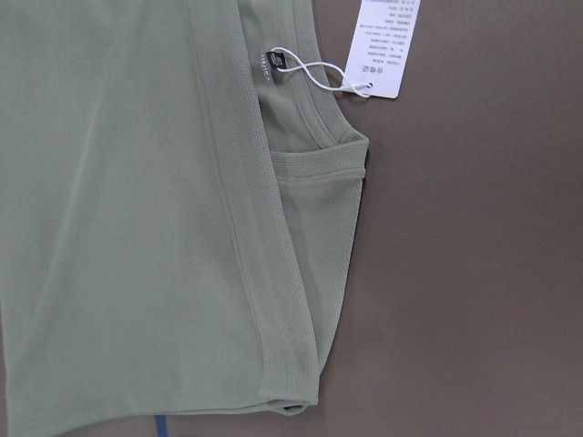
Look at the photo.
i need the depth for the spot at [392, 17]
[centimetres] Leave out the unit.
28.9
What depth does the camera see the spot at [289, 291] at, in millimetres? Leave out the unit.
300
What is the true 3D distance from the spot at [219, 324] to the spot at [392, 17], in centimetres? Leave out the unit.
25.4
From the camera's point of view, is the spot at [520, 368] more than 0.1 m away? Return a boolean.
true
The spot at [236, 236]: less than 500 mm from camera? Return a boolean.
true
